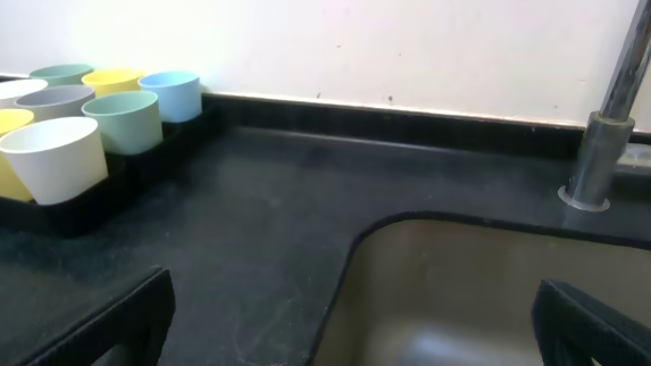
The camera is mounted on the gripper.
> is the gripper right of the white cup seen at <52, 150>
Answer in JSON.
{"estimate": true}
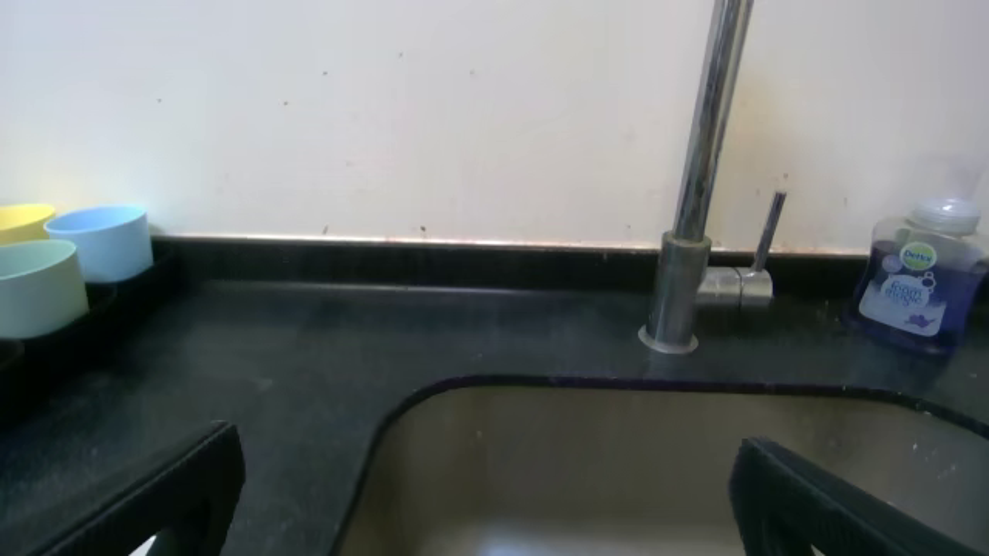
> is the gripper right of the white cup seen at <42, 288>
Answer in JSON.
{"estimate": true}
